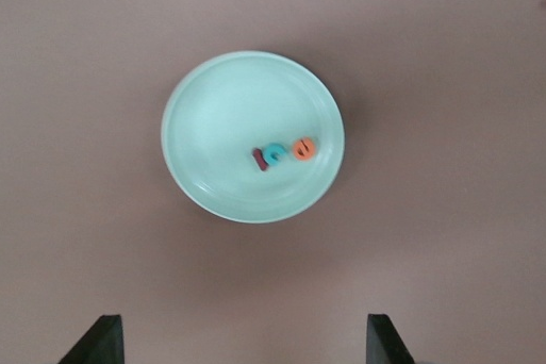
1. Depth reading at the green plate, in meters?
0.454 m
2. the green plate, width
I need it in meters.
0.196 m
